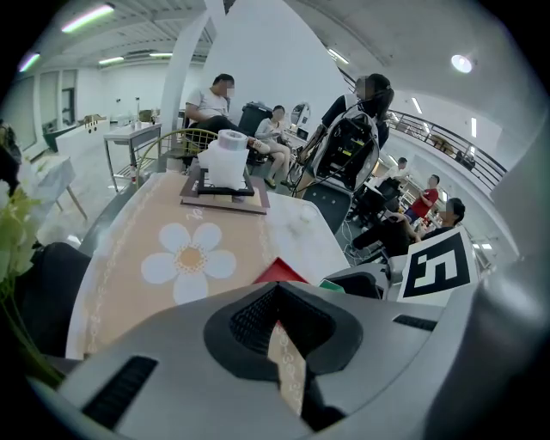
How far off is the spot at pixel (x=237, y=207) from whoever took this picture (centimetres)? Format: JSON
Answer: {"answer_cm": 33}
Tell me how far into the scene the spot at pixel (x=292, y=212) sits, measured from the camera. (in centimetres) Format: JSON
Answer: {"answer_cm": 43}
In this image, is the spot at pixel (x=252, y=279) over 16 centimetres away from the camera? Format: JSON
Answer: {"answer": true}
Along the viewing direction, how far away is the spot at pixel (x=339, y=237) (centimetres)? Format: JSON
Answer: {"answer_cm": 170}
